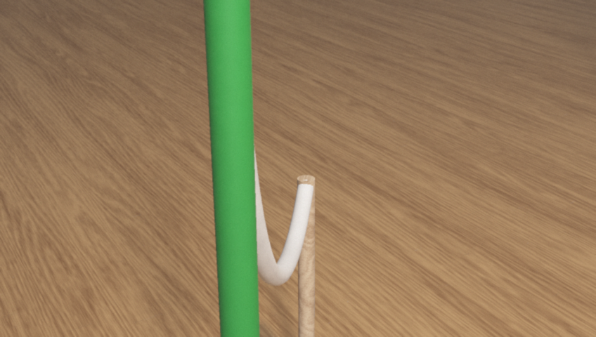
1. What's the as-the-crow-flies distance from the spot at 301,236 to the spot at 223,109? I need it in mm. No need to be exact.
240
2. Say which is nearer to the lens: the spot at 223,109 or the spot at 302,258.
spot at 223,109
3. nearer the camera? the spot at 450,296 or the spot at 311,250
spot at 311,250
4. I want to know how far the spot at 301,236 is from the camera. I need it in mm. No need to be exact.
567
5. Estimate the camera's range to the spot at 33,116. I need it in mm. No need to be exact.
1317
